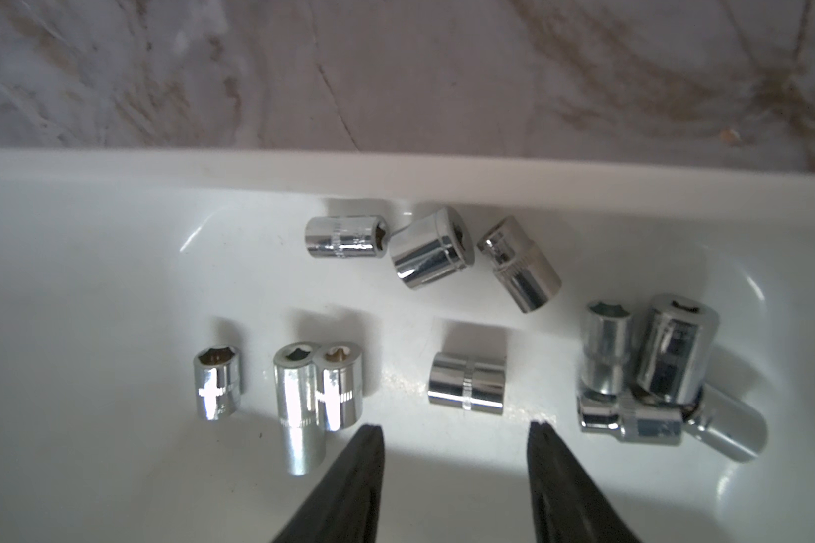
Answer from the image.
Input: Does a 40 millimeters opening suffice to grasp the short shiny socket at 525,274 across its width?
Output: yes
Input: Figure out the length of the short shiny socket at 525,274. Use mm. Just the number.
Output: 27
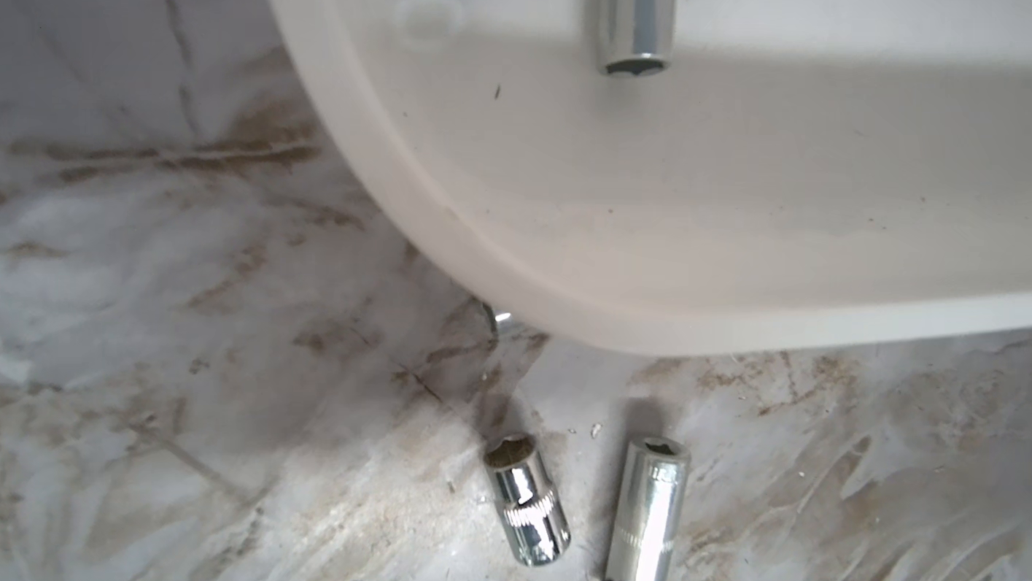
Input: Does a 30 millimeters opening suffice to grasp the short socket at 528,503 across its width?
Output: yes
